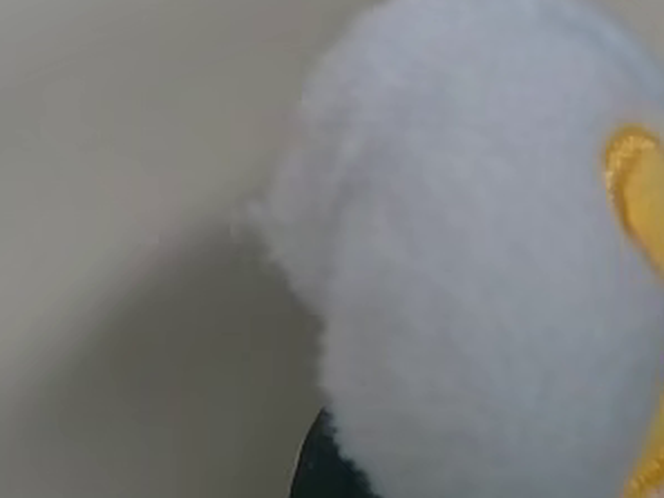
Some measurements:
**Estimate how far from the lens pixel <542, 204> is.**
60 millimeters

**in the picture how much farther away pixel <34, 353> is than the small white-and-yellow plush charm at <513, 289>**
60 millimeters

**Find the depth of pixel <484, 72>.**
66 millimeters

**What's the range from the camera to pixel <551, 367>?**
56 millimeters

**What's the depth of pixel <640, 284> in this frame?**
61 millimeters

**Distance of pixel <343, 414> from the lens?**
63 millimeters

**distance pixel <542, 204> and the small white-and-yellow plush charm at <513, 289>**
7 millimeters

